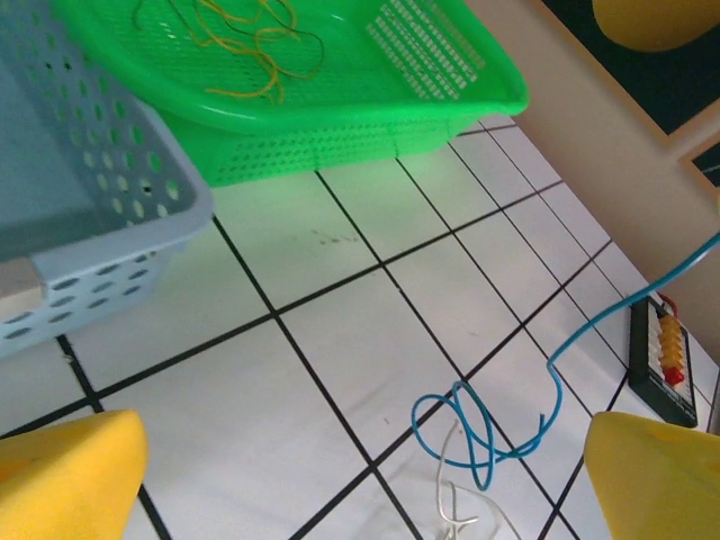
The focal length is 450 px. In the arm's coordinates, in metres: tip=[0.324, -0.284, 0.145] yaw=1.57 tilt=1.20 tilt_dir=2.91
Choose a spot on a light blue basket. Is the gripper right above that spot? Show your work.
Light blue basket: pixel (104, 197)
Where the gripper would land: (197, 527)
Error right in the picture ≈ -0.083 m
Error up in the picture ≈ 0.136 m
Picture right, in the arm's axes = (cos(yaw), sin(yaw)) = (cos(1.57), sin(1.57)) = (0.001, 1.000)
Picture up, in the arm's axes = (-sin(yaw), cos(yaw)) = (-1.000, 0.001)
Move = error right × picture right + error up × picture up = -0.083 × (0.001, 1.000) + 0.136 × (-1.000, 0.001) = (-0.136, -0.083) m
Goal = tip + move = (0.324, -0.284) + (-0.136, -0.083) = (0.188, -0.367) m
Distance to move = √((-0.136)² + (-0.083)²) = 0.159 m
Lined up (within 0.02 m)? 0.159 ≥ 0.02, so no
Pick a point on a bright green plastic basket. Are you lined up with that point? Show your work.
Bright green plastic basket: pixel (413, 70)
Where the gripper would land: (197, 527)
Error right in the picture ≈ 0.117 m
Error up in the picture ≈ 0.422 m
Picture right, in the arm's axes = (cos(yaw), sin(yaw)) = (cos(1.57), sin(1.57)) = (0.001, 1.000)
Picture up, in the arm's axes = (-sin(yaw), cos(yaw)) = (-1.000, 0.001)
Move = error right × picture right + error up × picture up = 0.117 × (0.001, 1.000) + 0.422 × (-1.000, 0.001) = (-0.422, 0.117) m
Goal = tip + move = (0.324, -0.284) + (-0.422, 0.117) = (-0.098, -0.167) m
Distance to move = √((-0.422)² + 0.117²) = 0.438 m
Lined up (within 0.02 m)? 0.438 ≥ 0.02, so no
